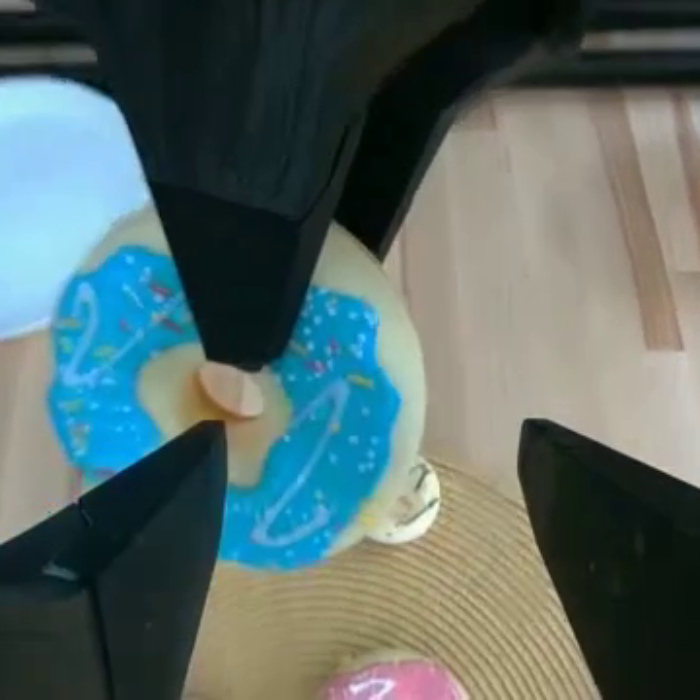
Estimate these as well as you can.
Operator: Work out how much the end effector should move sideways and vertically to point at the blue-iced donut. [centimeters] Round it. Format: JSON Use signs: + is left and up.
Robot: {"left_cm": 1, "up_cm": 1}
